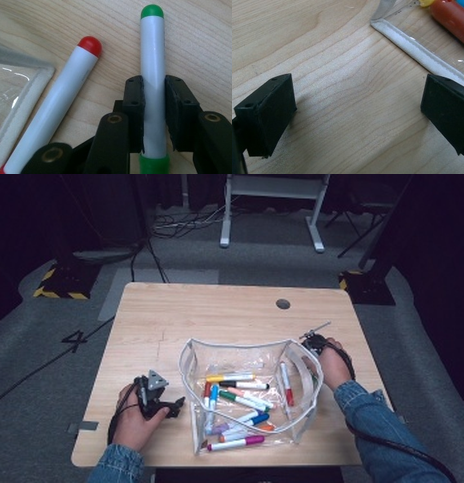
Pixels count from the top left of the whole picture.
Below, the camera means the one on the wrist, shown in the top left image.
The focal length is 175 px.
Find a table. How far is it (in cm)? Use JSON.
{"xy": [229, 42], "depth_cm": 11.3}
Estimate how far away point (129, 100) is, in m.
0.071
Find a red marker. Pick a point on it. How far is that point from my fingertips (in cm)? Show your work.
Where the fingertips would meet: pixel (152, 87), depth ≈ 11.2 cm
Red marker: pixel (55, 105), depth ≈ 10.0 cm
Ahead = object depth - fingertip depth = 10.0 - 11.2 = -1.2 cm
Right of the fingertips ≈ -5.7 cm
Down from the fingertips ≈ 1.0 cm
Straight-line distance = √(ahead² + right² + down²) = √((-1.2)² + (-5.7)² + 1.0²) = 5.9 cm
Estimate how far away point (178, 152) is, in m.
0.109
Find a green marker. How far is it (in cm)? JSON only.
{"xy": [153, 81], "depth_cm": 8.5}
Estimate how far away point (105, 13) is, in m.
0.119
